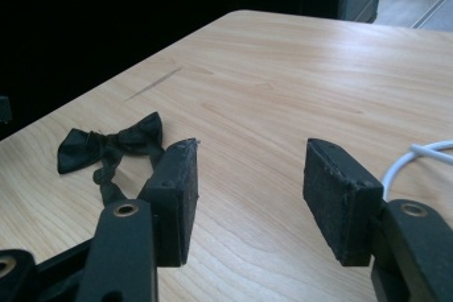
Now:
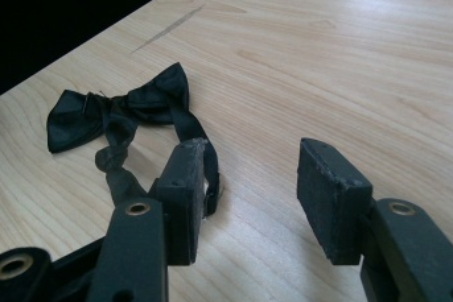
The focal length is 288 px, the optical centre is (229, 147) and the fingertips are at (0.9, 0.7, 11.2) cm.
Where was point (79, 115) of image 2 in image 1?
[82, 147]
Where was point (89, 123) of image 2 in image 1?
[89, 152]
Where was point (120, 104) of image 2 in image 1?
[113, 140]
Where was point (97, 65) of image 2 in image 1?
[96, 109]
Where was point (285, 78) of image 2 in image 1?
[232, 124]
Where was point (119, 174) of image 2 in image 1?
[109, 186]
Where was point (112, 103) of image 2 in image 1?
[107, 139]
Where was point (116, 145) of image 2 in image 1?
[108, 167]
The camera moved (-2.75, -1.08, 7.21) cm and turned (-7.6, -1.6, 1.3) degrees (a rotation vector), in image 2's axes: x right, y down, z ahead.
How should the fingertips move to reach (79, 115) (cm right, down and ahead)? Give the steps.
Match in image 1: (82, 147)
Lens distortion: small
With the camera's turn undone = (82, 147) rotated by (7.6, 1.6, -1.3) degrees = (90, 112)
Disparity in x = 90 - 79 = 11 px
Pixels from centre = 90 - 229 = -139 px
Depth = (focal length * move right - pixels from centre * move ahead) / disparity = (288 * (-2.75) - (-139) * 7.21) / 11 = (-792 - (-1002.19)) / 11 = 210.19 / 11 = 19.1 cm
Right of the camera = (x - centre x) * depth / focal length = (79 - 229) * 19.1 / 288 = -9.9 cm
Down from the camera = (y - centre y) * depth / focal length = (115 - 147) * 19.1 / 288 = -2.1 cm
From the fingertips = (right, down, depth) - fingertips = (-9.9, -2.1, 19.1) - (0.9, 0.7, 11.2) = (-10.8, -2.8, 7.9) cm
Would closing now pinch that exact spot? no
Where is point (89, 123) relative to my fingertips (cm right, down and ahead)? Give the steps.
Match in image 1: (89, 152)
Lens distortion: small
With the camera's turn undone = (89, 152) rotated by (7.6, 1.6, -1.3) degrees = (98, 117)
Disparity in x = 98 - 89 = 9 px, too small to triangulate
Depth ≈ 18.4 cm
Right of the camera = (x - centre x) * depth / focal length = (89 - 229) * 18.4 / 288 = -8.9 cm
Down from the camera = (y - centre y) * depth / focal length = (123 - 147) * 18.4 / 288 = -1.5 cm
From the fingertips = (right, down, depth) - fingertips = (-8.9, -1.5, 18.4) - (0.9, 0.7, 11.2) = (-9.8, -2.2, 7.2) cm
Would closing now pinch that exact spot? no
